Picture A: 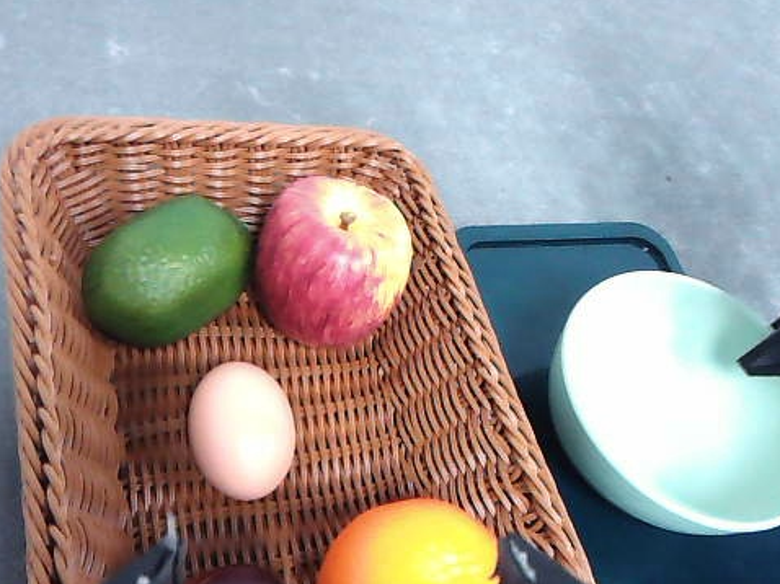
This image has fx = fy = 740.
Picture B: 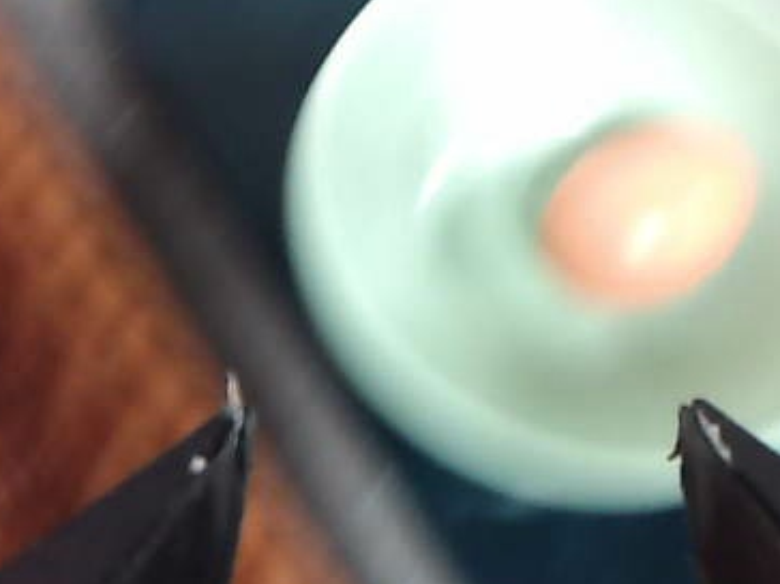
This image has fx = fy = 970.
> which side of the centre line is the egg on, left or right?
right
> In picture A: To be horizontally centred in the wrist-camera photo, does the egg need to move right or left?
right
